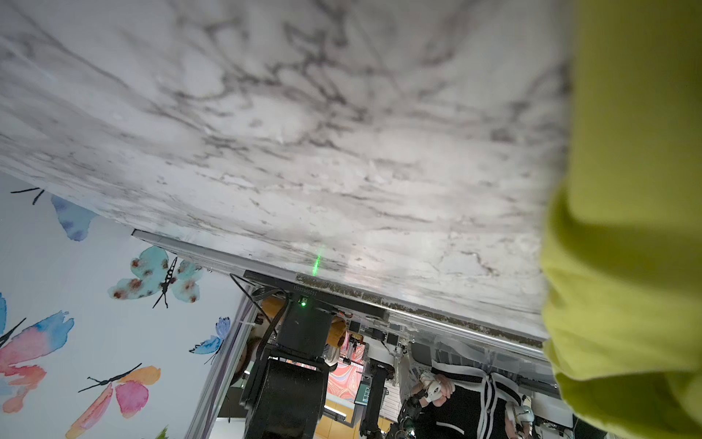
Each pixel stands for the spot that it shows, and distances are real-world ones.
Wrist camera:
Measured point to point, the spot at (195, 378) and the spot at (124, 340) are 0.181 m apart.
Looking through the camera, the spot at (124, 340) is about 0.465 m away.
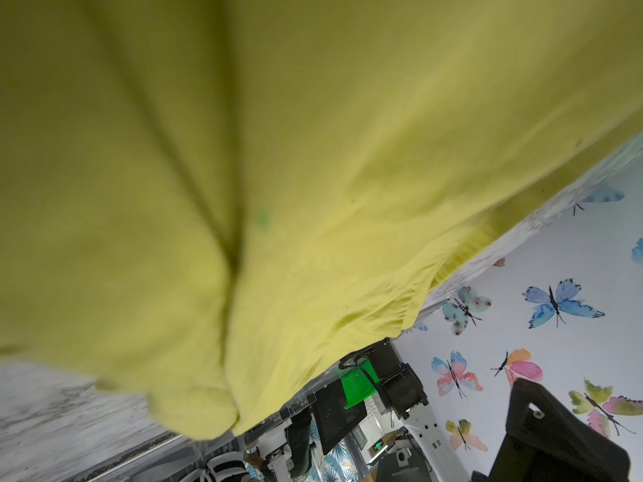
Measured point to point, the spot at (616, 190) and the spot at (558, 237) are 0.153 m apart.
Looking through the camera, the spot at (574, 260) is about 0.668 m away.
